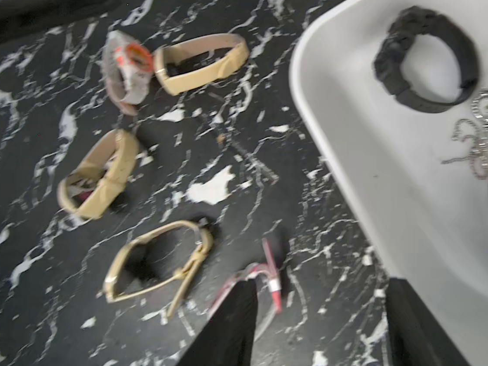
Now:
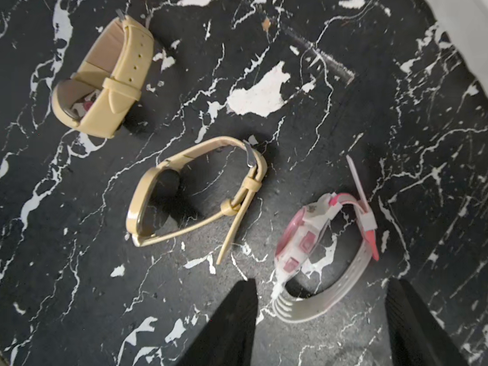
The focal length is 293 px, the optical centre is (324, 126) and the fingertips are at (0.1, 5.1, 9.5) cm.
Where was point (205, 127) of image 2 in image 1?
[169, 210]
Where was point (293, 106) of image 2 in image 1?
[234, 198]
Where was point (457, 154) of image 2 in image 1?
[341, 237]
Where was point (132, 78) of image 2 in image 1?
[120, 177]
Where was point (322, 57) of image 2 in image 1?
[257, 164]
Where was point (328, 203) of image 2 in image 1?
[250, 271]
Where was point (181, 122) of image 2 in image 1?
[151, 205]
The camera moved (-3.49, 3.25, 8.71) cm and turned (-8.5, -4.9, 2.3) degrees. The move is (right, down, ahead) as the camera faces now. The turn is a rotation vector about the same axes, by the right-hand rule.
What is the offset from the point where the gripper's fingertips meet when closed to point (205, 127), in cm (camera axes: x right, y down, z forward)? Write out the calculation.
In image 1: (169, 210)
Lens distortion: small, but non-square pixels can throw off triangulation
Depth ≈ 17.8 cm
Right of the camera = (x - centre x) × depth / focal length = (205 - 324) × 17.8 / 293 = -7.2 cm
Down from the camera = (y - centre y) × depth / focal length = (127 - 126) × 17.8 / 293 = 0.1 cm
From the fingertips = (right, down, depth) - fingertips = (-7.2, 0.1, 17.8) - (0.1, 5.1, 9.5) = (-7.3, -5.0, 8.3) cm
If I closed now, would that point be between the fingertips? no
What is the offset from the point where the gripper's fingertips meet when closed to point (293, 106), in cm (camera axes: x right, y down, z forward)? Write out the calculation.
In image 1: (234, 198)
Lens distortion: small, but non-square pixels can throw off triangulation
Depth ≈ 17.2 cm
Right of the camera = (x - centre x) × depth / focal length = (293 - 324) × 17.2 / 293 = -1.8 cm
Down from the camera = (y - centre y) × depth / focal length = (106 - 126) × 17.2 / 293 = -1.2 cm
From the fingertips = (right, down, depth) - fingertips = (-1.8, -1.2, 17.2) - (0.1, 5.1, 9.5) = (-1.9, -6.3, 7.7) cm
If I closed now, would that point be between the fingertips? no
